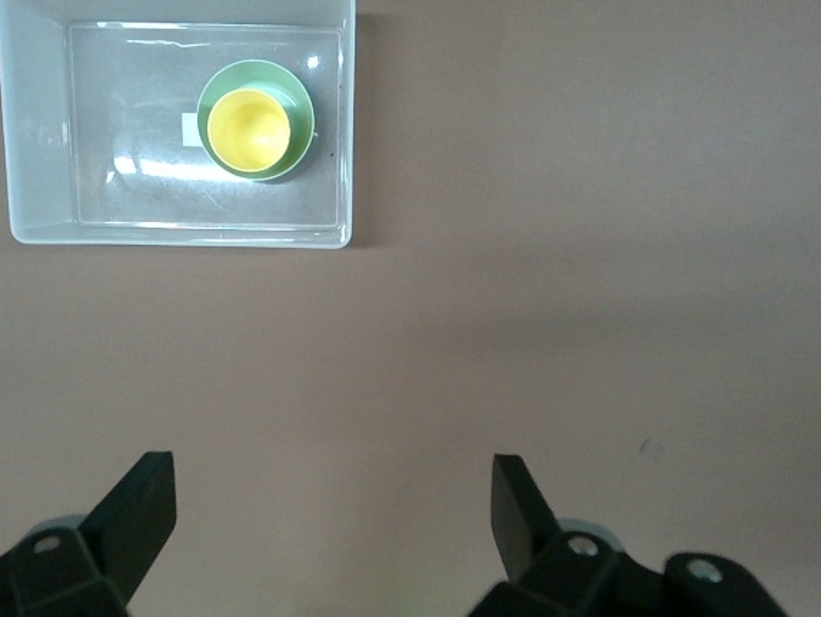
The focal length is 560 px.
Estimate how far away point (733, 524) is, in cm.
68.9
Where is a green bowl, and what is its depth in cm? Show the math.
Position in the image: (253, 73)
Edges: (256, 60), (256, 179)
Apparent size = 179 - 60 = 119 px
Actual size ≈ 12.3 cm
Distance = focal length × actual size / apparent size = 560 × 12.3 / 119 = 57.9 cm
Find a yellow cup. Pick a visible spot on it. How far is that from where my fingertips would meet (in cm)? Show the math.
Where the fingertips would meet: at (332, 489), depth ≈ 16.4 cm
Yellow cup: at (246, 122), depth ≈ 54.1 cm
Ahead = object depth - fingertip depth = 54.1 - 16.4 = 37.7 cm
Right of the fingertips ≈ -10.8 cm
Down from the fingertips ≈ -21.6 cm
Total distance = √(ahead² + right² + down²) = √(37.7² + (-10.8)² + (-21.6)²) = 44.8 cm
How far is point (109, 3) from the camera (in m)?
0.539
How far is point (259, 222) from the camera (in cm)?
62.2
